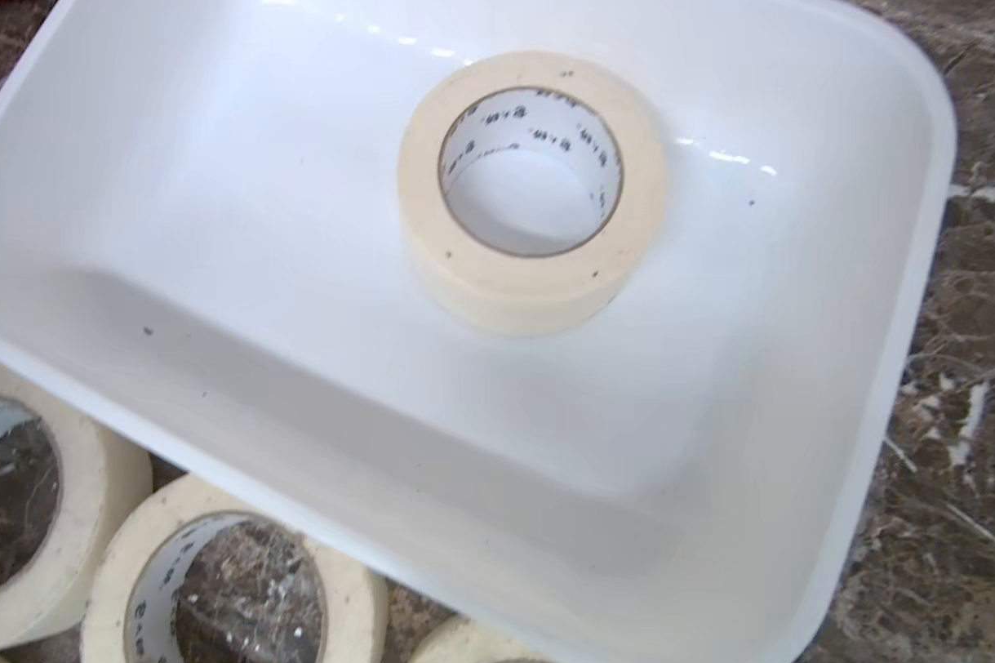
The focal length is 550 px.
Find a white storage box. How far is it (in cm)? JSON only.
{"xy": [236, 206], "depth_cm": 28.9}
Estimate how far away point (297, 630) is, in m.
0.243
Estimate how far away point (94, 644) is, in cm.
21.4
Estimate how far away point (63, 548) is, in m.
0.223
